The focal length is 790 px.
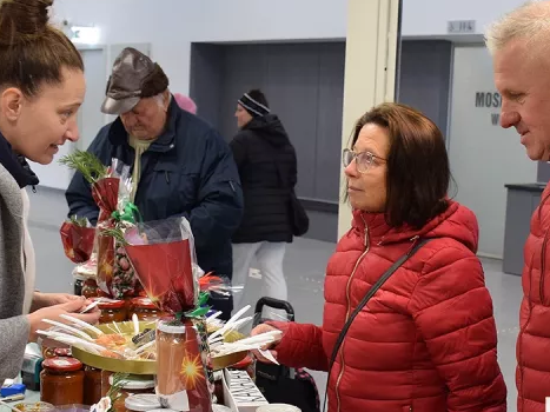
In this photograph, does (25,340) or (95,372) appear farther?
(95,372)

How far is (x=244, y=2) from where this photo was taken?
10976 mm

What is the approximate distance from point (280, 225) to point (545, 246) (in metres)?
4.02

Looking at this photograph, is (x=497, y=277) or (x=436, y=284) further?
(x=497, y=277)

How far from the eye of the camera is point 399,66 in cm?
394

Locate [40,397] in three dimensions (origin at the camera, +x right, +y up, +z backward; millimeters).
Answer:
(-591, -483, -2008)

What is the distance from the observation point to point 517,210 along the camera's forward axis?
835 centimetres

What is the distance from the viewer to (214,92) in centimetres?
1198

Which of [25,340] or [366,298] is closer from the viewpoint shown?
[25,340]

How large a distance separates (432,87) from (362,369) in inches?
328

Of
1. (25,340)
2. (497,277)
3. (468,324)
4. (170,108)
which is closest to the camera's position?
(25,340)

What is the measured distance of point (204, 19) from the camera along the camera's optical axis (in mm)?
11378

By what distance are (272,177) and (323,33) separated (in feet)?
17.1

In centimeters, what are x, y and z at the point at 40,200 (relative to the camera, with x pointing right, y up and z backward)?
(-364, 8, -1242)

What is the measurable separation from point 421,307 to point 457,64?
823 cm

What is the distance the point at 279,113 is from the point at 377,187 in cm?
963

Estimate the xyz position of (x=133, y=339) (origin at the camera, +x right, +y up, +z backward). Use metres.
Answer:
(-0.30, -0.29, -1.71)

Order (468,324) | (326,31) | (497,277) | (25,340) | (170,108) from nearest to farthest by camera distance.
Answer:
1. (25,340)
2. (468,324)
3. (170,108)
4. (497,277)
5. (326,31)

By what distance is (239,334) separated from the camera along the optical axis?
1.82m

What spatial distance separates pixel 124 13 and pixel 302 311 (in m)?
6.99

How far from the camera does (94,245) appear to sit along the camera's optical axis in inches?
98.5

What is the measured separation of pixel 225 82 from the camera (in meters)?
12.0

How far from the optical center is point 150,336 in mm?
1706
